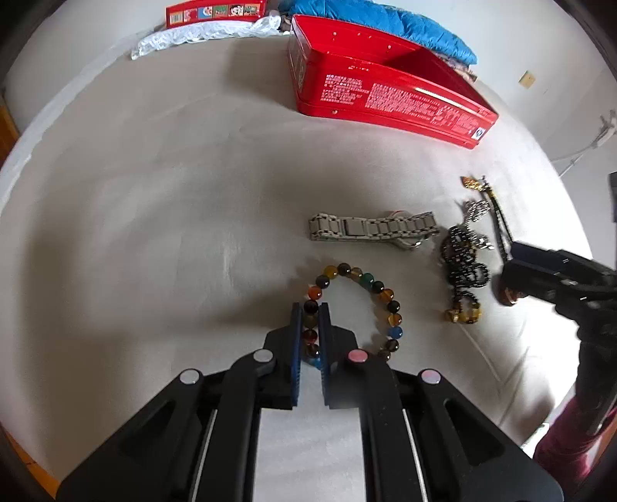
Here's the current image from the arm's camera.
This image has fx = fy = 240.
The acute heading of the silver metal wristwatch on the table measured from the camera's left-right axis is 10°.
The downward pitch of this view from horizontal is 65°.
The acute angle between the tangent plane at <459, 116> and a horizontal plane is 89°.
